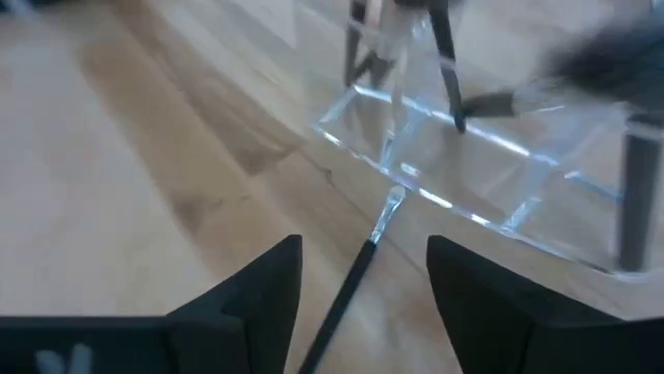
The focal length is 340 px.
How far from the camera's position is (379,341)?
137 millimetres

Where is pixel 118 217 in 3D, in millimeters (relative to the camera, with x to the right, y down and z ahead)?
(-109, 15, 170)

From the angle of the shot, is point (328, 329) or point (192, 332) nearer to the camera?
point (192, 332)

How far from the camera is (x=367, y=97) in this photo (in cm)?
21.5

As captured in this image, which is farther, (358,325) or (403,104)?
(403,104)

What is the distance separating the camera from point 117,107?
0.214 m

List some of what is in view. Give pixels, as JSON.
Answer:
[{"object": "clear compartmented holder", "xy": [488, 156]}]

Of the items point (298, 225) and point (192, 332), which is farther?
point (298, 225)

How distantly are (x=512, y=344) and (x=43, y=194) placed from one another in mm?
223

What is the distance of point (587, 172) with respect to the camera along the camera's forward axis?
180 mm

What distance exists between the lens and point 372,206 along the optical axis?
0.172m

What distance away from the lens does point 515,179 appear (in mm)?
179

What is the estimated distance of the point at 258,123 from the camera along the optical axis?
20.4 centimetres

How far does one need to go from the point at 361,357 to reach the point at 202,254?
85 mm

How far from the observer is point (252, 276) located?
0.246ft

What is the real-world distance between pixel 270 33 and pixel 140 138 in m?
0.124

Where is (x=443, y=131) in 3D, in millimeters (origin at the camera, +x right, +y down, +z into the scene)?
(65, -33, 198)

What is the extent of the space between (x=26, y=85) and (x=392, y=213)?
25.8 cm
